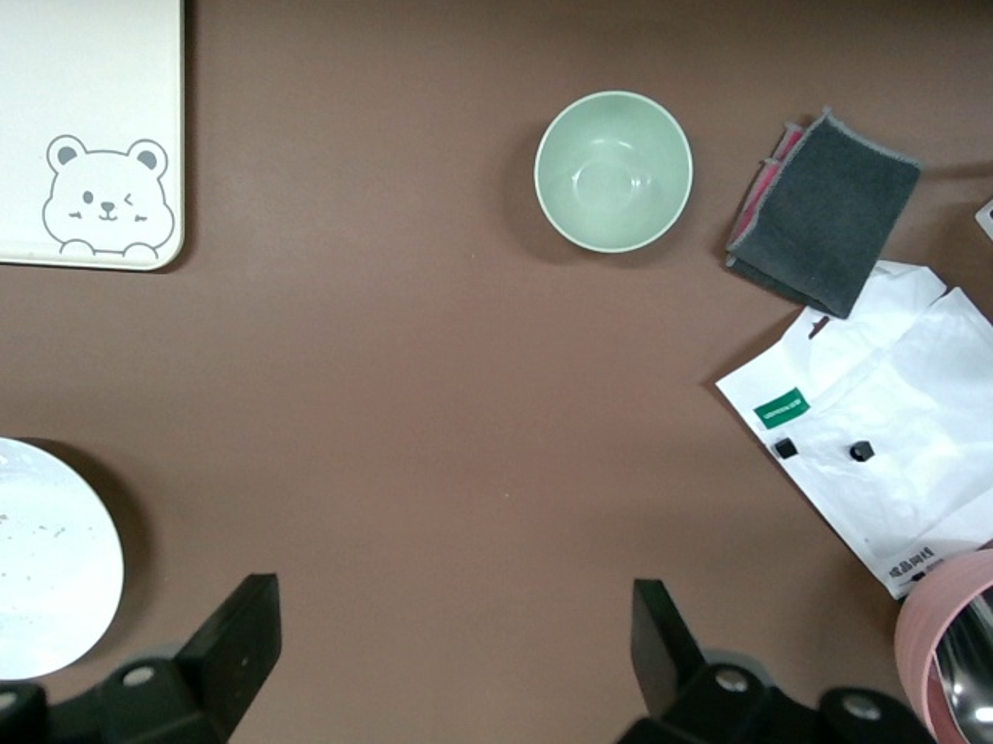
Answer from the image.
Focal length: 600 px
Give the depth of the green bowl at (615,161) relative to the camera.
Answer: approximately 49.6 centimeters
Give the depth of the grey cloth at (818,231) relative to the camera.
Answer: approximately 49.5 centimeters
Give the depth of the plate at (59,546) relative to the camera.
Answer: approximately 55.0 centimeters
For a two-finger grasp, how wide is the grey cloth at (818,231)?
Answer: approximately 10.9 centimeters
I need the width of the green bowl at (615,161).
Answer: approximately 12.2 centimeters
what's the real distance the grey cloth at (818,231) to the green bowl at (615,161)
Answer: approximately 17.9 centimeters
